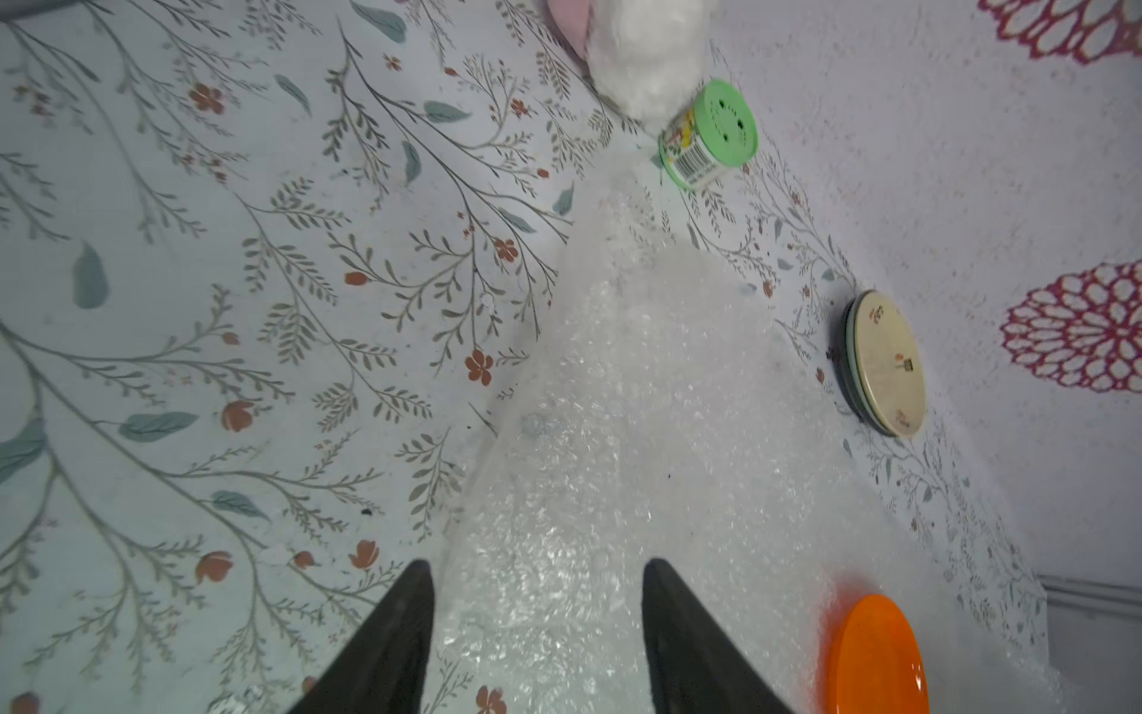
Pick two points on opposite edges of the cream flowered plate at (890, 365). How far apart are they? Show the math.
Real size ≈ 14.6 cm
Edge pixels: (875, 290), (891, 436)
Apparent size = sqrt((891 - 875)^2 + (436 - 290)^2) = 147 px
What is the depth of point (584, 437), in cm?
25.2
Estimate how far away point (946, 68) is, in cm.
38.2
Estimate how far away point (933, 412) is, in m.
0.507
